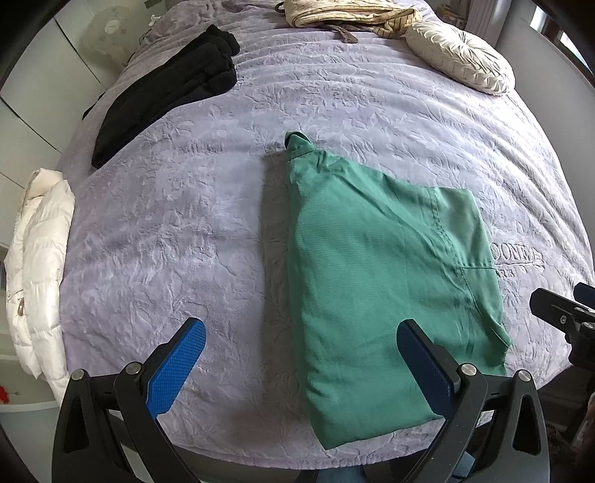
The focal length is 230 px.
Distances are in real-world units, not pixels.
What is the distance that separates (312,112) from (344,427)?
1.553 ft

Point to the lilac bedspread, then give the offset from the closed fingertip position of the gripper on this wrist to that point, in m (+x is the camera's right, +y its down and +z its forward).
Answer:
(178, 230), offset (-0.181, -0.070, 0.190)

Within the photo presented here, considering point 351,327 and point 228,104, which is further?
point 228,104

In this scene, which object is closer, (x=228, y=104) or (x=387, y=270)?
(x=387, y=270)

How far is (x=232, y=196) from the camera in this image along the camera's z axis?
33.3cm

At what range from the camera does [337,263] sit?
23.6 centimetres

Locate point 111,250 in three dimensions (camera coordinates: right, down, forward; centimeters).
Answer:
(-33.6, -0.5, 31.9)

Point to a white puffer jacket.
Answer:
(37, 268)

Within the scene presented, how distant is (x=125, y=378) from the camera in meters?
0.056

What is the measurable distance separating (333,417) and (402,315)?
4.95 inches

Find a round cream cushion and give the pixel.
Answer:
(457, 55)

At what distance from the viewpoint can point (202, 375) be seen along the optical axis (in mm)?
255

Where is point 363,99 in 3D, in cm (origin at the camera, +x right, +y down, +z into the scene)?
(13.2, -30.6, 36.6)

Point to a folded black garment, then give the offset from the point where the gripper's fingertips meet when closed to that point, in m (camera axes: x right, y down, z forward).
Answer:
(167, 93), offset (-0.298, -0.405, 0.240)

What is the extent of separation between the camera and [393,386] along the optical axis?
0.189 metres

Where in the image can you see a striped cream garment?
(345,14)

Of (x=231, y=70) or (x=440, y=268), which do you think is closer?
(x=440, y=268)

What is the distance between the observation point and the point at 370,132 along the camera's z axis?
0.343 metres

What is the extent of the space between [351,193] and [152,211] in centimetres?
31.8

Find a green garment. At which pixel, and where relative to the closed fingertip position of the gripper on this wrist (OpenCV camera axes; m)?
(379, 282), offset (0.086, -0.005, 0.097)

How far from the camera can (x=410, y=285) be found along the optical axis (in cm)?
22.5

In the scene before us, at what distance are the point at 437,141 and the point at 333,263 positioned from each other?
32.3 centimetres

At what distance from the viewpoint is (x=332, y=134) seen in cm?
34.8
